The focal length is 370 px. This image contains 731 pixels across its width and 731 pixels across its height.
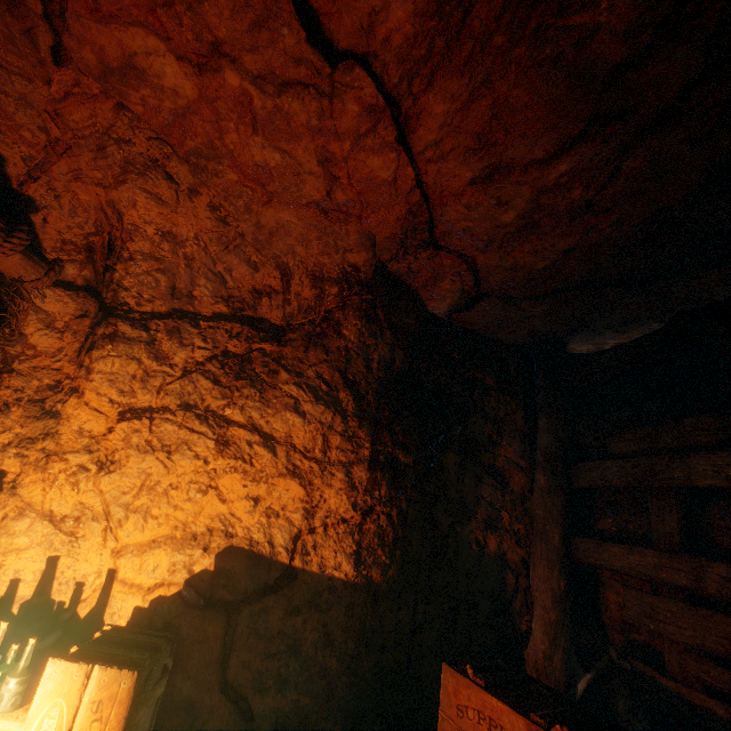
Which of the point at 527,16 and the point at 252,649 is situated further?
the point at 252,649

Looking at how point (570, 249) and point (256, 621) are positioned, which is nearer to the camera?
point (570, 249)

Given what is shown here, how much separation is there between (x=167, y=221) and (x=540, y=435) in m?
4.29

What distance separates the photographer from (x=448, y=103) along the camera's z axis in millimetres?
2018

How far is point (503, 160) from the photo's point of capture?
233cm

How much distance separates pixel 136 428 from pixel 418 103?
3.53 metres

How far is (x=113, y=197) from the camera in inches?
117

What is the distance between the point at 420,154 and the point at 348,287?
1.52m

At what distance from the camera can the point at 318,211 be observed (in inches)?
120

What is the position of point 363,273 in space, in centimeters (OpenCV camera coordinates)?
(-2, -91, 360)

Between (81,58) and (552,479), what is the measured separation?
5019 millimetres

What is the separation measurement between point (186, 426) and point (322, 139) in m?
2.78

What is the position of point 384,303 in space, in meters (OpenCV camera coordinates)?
(0.19, -0.64, 3.74)

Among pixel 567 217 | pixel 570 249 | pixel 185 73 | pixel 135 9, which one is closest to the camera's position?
pixel 135 9

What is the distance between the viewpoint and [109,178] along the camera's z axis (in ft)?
9.29

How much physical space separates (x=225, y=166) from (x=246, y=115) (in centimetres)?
53

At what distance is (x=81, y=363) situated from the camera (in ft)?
11.0

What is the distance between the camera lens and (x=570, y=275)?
3.22m

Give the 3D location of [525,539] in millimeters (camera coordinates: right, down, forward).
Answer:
(1730, 1877, 3939)

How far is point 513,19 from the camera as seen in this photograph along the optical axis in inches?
64.3

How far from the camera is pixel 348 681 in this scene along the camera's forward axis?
2.99 m

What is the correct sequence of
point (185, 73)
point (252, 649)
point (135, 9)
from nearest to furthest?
1. point (135, 9)
2. point (185, 73)
3. point (252, 649)

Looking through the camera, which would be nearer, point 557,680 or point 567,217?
point 567,217
